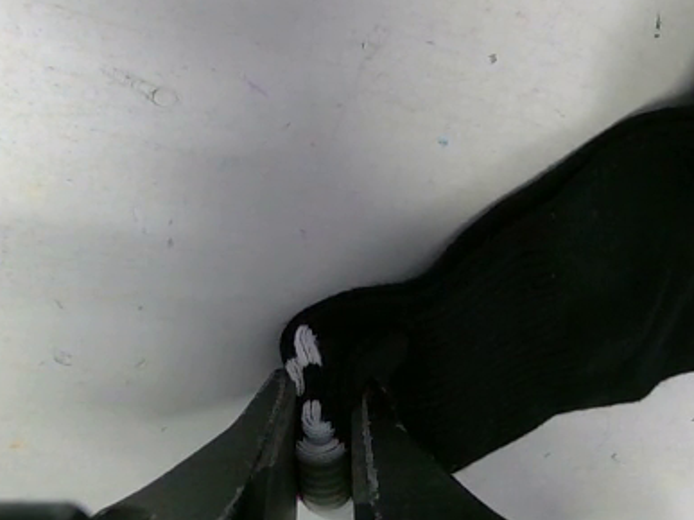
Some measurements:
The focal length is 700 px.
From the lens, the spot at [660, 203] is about fifteen centimetres away.
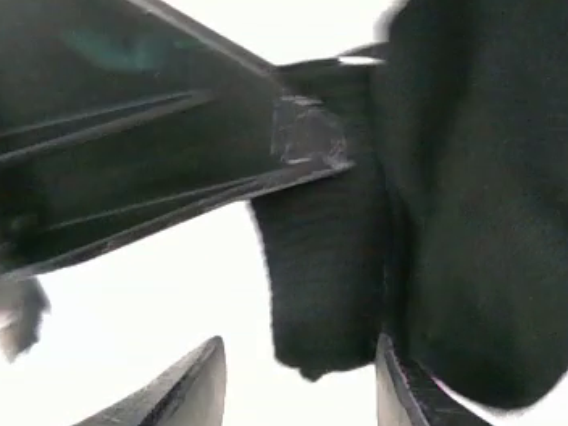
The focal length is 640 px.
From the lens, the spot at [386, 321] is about sixteen centimetres away.
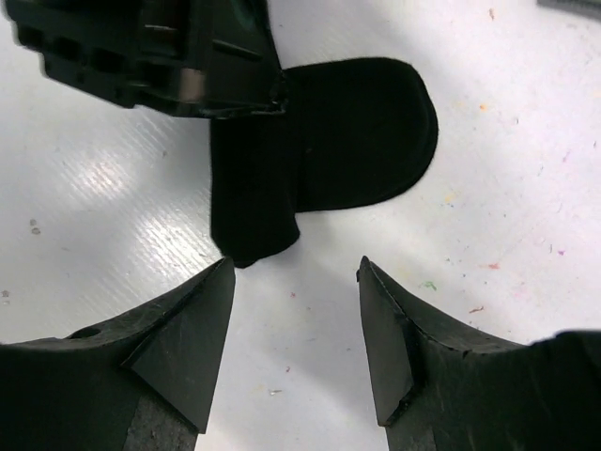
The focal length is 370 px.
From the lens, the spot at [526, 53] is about twenty-two centimetres away.
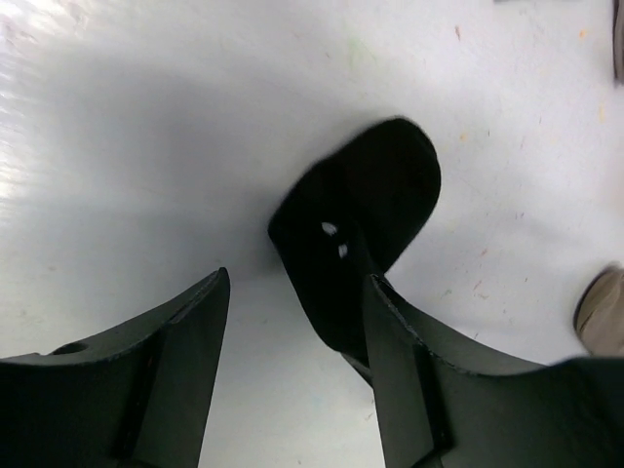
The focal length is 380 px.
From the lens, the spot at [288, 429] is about twenty-four centimetres away.
